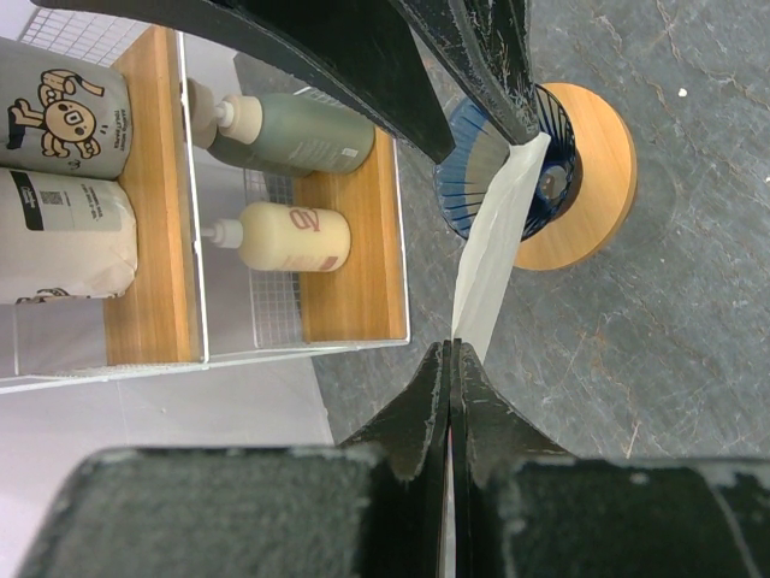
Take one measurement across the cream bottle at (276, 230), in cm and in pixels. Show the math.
Physical size ≈ 7.4 cm
Edge pixels: (271, 270), (280, 205)
Apparent size = √((280 - 271)² + (270 - 205)²) = 66 px
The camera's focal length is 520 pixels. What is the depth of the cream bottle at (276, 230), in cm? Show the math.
Distance = focal length × physical size / apparent size = 520 × 7.4 / 66 = 58.3 cm
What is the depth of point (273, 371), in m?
0.685
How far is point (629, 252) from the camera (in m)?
0.448
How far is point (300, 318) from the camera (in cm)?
71.6
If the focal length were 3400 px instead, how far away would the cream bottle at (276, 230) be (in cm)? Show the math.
Distance = focal length × physical size / apparent size = 3400 × 7.4 / 66 = 381.2 cm
